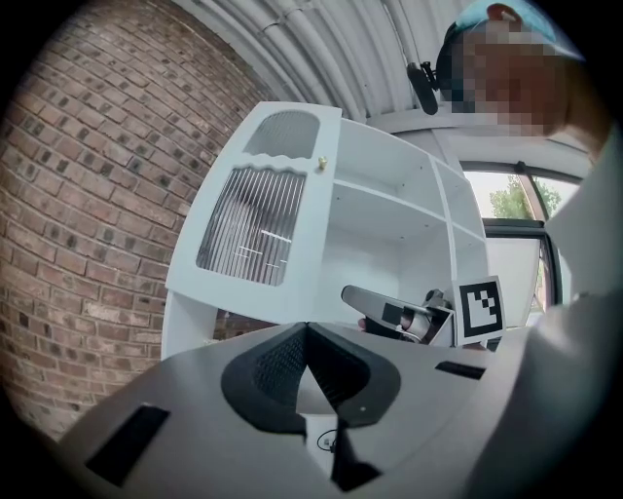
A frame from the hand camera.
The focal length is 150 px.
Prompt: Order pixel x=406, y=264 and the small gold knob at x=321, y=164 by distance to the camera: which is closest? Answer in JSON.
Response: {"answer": "small gold knob at x=321, y=164"}

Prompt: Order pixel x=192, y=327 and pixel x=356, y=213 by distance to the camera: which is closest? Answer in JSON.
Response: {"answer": "pixel x=192, y=327"}

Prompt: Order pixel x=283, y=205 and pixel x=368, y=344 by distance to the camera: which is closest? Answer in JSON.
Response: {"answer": "pixel x=368, y=344"}

